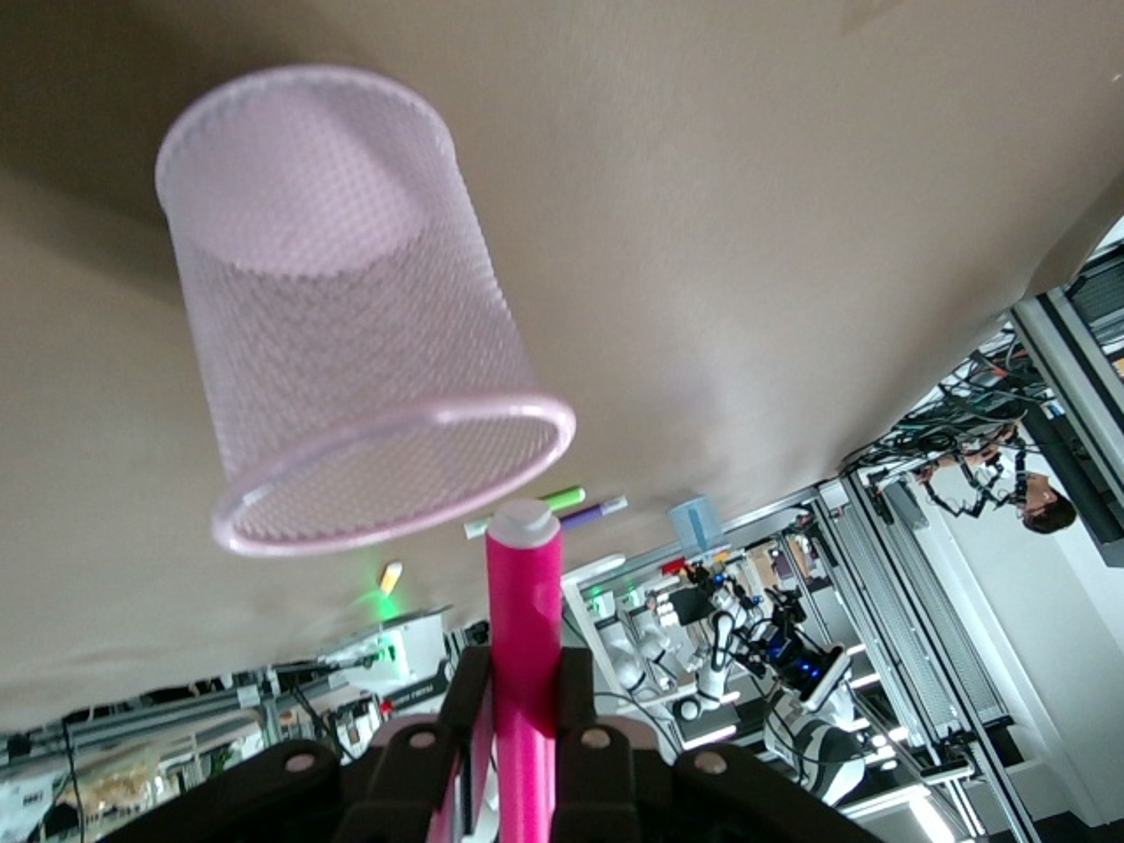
Question: I'm wondering whether the pink cup is less wide than 20 centimetres.
A. No
B. Yes
Answer: B

Question: What does the pink cup measure lengthwise?
A. 6.2 centimetres
B. 4.3 centimetres
C. 12.6 centimetres
D. 8.8 centimetres
Answer: C

Question: How far off is the pink marker from whoever took this picture?
A. 7.6 centimetres
B. 14.4 centimetres
Answer: B

